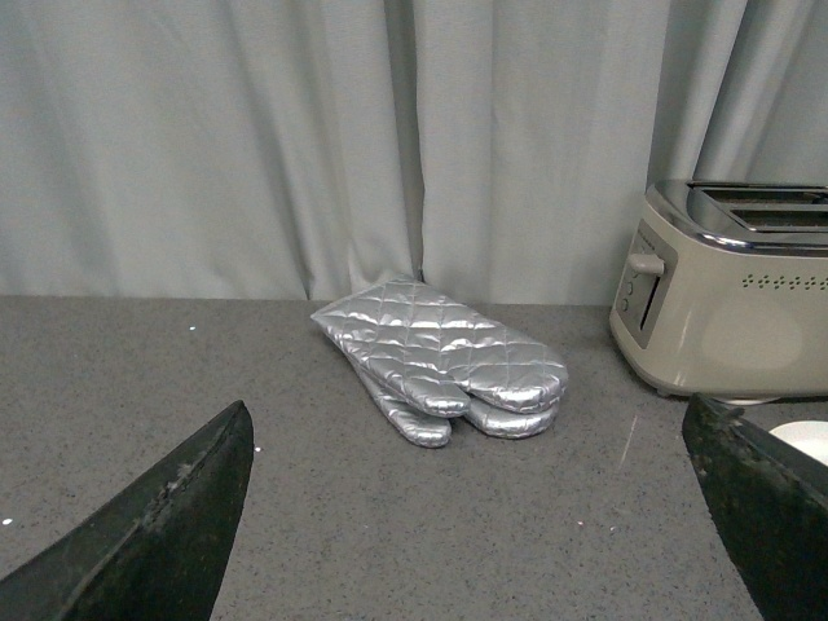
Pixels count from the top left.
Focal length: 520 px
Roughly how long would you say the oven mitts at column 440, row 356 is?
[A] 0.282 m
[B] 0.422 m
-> A
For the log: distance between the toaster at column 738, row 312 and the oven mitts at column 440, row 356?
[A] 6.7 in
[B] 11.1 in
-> B
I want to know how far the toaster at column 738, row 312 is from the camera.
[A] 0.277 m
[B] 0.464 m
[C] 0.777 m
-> B
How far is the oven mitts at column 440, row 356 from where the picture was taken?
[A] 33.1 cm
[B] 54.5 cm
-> B
